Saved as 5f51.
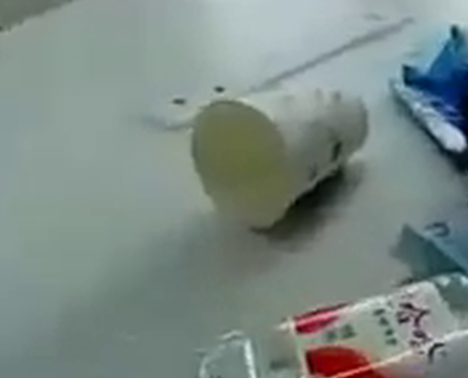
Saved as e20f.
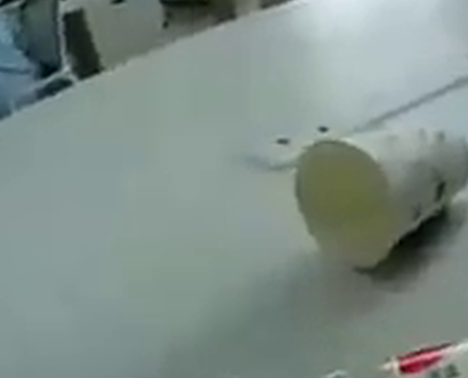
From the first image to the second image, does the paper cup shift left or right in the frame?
right
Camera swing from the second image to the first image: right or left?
right
